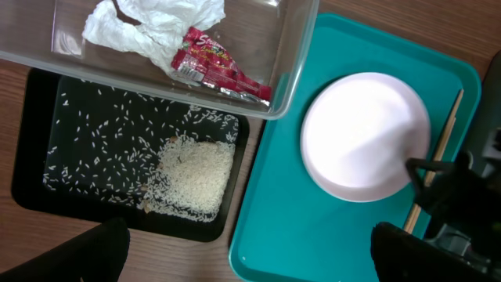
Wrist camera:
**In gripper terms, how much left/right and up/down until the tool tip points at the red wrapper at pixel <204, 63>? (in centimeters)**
left by 5.9, then up by 1.9

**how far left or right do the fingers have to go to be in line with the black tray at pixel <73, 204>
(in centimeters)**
left by 24.9

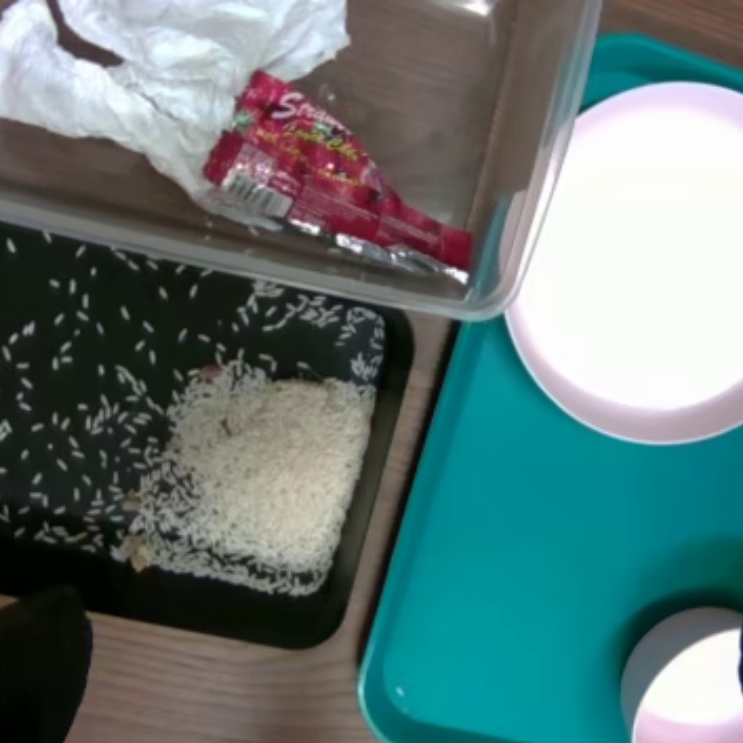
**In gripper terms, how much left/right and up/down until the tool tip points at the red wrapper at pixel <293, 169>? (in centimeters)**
left by 5.9, then up by 2.0

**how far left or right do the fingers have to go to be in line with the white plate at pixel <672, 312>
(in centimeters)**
right by 13.9

